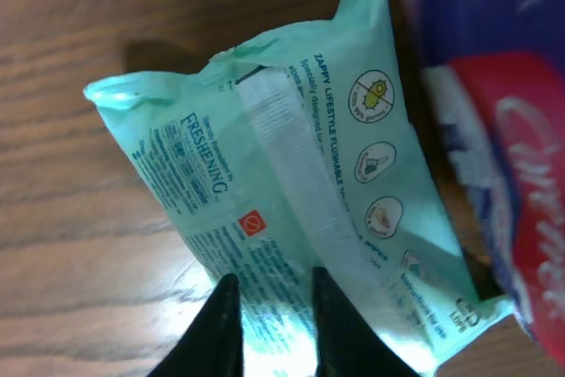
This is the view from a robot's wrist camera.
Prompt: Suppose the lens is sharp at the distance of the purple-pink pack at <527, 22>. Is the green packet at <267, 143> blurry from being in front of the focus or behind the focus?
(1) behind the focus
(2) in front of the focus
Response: (1) behind the focus

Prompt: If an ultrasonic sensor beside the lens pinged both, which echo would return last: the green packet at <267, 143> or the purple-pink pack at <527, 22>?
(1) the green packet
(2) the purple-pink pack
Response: (1) the green packet

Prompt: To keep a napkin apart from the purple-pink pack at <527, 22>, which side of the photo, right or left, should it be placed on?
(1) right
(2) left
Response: (2) left

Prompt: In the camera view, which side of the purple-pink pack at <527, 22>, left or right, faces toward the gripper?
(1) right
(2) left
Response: (2) left

